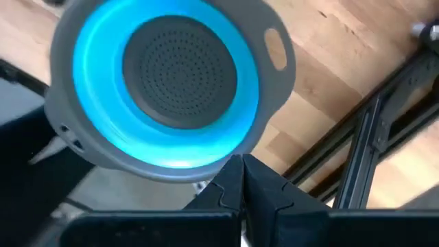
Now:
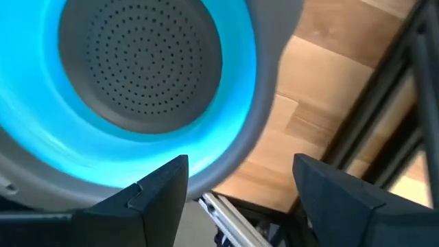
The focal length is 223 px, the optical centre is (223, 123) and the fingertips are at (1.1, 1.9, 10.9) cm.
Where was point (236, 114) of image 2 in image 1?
[238, 132]
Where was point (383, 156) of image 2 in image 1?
[327, 182]
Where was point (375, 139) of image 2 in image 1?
[324, 169]
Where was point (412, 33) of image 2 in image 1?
[363, 110]
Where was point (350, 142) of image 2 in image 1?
[307, 166]
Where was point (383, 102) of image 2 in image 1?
[335, 147]
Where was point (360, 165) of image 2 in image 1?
[310, 183]
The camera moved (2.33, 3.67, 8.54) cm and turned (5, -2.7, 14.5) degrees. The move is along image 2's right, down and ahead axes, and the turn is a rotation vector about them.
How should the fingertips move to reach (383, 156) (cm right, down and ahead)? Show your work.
Same point in image 1: (327, 182)
Lens distortion: small
Corrected for the turn = (327, 182) rotated by (-5, 2.7, -14.5) degrees = (357, 174)
Shift in x = 357 - 383 = -26 px
Pixels from centre = 357 - 223 = 134 px
Depth = (focal length * move right - pixels from centre * move ahead) / shift = (223 * 2.33 - 134 * 8.54) / (-26) = (519.59 - 1144.36) / (-26) = -624.77 / (-26) = 24.0 cm
Right of the camera ≈ 17.4 cm
Down from the camera ≈ 3.6 cm
Offset = (right, down, depth) - fingertips = (17.4, 3.6, 24.0) - (1.1, 1.9, 10.9) = (16.3, 1.7, 13.1) cm
Is that point where the fingertips would close? no
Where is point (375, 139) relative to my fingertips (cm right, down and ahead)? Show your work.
Same point in image 1: (324, 169)
Lens distortion: small
Corrected for the turn = (324, 169) rotated by (-5, 2.7, -14.5) degrees = (350, 161)
Shift in x = 350 - 375 = -25 px
Pixels from centre = 350 - 223 = 127 px
Depth = (focal length * move right - pixels from centre * move ahead) / shift = (223 * 2.33 - 127 * 8.54) / (-25) = (519.59 - 1084.58) / (-25) = -564.99 / (-25) = 22.6 cm
Right of the camera ≈ 15.5 cm
Down from the camera ≈ 1.7 cm
Offset = (right, down, depth) - fingertips = (15.5, 1.7, 22.6) - (1.1, 1.9, 10.9) = (14.4, -0.2, 11.7) cm
Is that point where the fingertips would close? no
